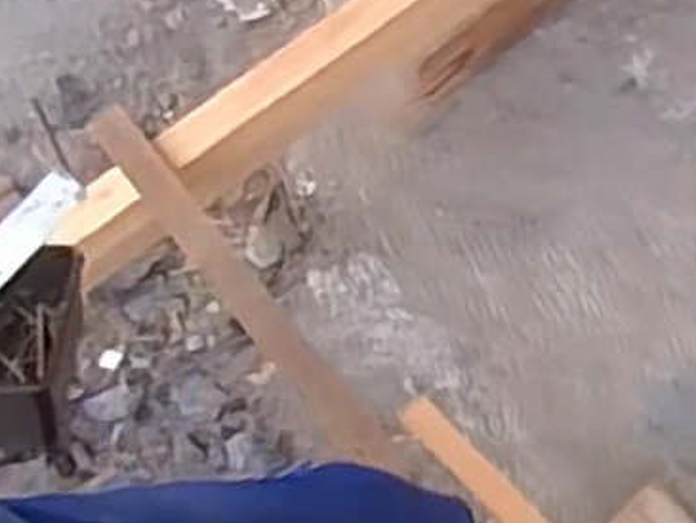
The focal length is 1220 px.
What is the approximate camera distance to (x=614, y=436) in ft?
4.498

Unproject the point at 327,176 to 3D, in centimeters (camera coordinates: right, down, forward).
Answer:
(-2.2, -10.1, 149.2)

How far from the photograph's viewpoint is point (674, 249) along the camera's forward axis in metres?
1.436

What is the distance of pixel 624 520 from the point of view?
4.246 feet

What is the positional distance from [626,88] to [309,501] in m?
0.871

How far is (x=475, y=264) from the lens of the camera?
4.768 ft

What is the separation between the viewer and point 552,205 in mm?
1459

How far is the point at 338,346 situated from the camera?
144.0 cm

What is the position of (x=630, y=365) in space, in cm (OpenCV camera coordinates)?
(33.0, 12.2, 140.0)

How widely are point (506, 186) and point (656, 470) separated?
382 mm

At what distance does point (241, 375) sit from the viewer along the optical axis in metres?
1.458

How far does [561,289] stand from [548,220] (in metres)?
0.086

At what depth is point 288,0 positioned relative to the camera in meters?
1.558

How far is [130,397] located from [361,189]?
36.2 centimetres

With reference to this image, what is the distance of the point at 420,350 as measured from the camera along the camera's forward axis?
4.692 feet

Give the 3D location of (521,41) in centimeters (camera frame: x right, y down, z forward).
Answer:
(21.3, -26.8, 148.8)

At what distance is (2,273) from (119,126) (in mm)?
552
